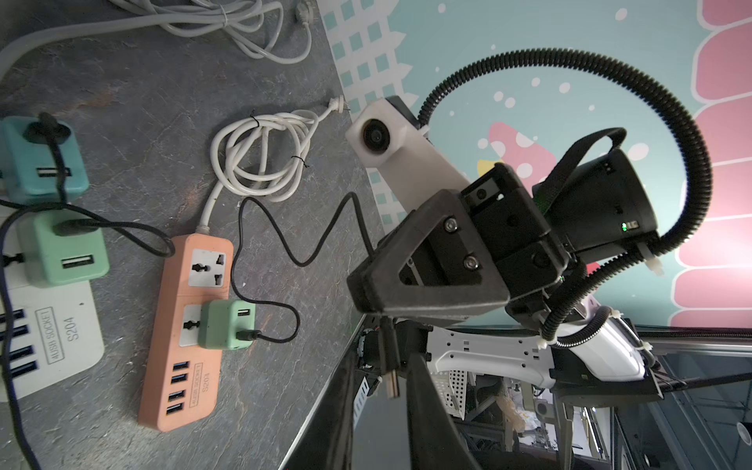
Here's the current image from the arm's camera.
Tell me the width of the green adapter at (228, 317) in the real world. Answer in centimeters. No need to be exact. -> Approximately 5 cm.
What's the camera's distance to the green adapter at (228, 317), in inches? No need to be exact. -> Around 9 in.
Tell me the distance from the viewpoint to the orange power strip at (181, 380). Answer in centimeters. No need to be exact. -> It's about 23 cm away.
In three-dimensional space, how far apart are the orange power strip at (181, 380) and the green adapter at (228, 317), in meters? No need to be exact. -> roughly 0.07 m
